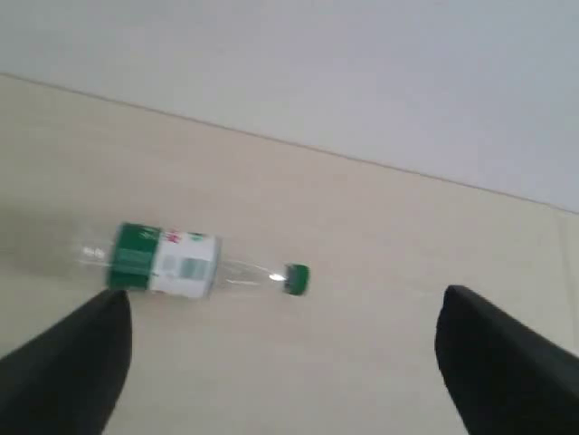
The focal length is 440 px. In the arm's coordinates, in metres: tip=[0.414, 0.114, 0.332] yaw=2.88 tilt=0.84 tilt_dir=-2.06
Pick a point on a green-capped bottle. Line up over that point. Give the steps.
Green-capped bottle: at (171, 263)
Where the gripper would land: (189, 388)
Gap right in the picture ≈ -0.032 m
Gap up in the picture ≈ 0.099 m
Picture right, in the arm's axes = (cos(yaw), sin(yaw)) = (cos(2.88), sin(2.88)) = (-0.966, 0.259)
Picture up, in the arm's axes = (-sin(yaw), cos(yaw)) = (-0.259, -0.966)
Move = gap right × picture right + gap up × picture up = -0.032 × (-0.966, 0.259) + 0.099 × (-0.259, -0.966) = (0.005, -0.104) m
New position = tip + move = (0.414, 0.114) + (0.005, -0.104) = (0.419, 0.010) m
Length of the move = √(0.005² + (-0.104)²) = 0.104 m
Already lined up (within 0.02 m)? 0.104 ≥ 0.02, so no
